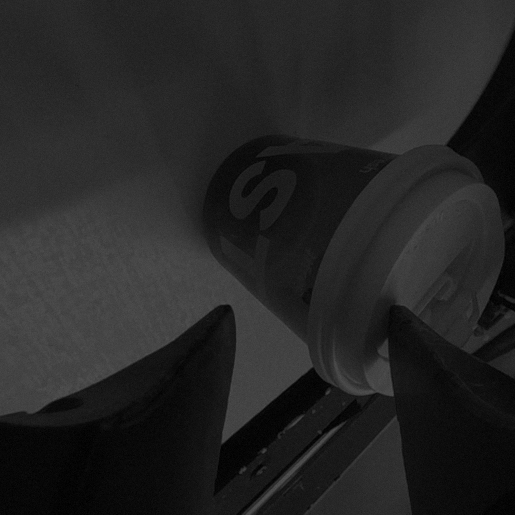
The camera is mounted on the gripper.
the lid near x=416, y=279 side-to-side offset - right 3 cm
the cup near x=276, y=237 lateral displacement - left 1 cm
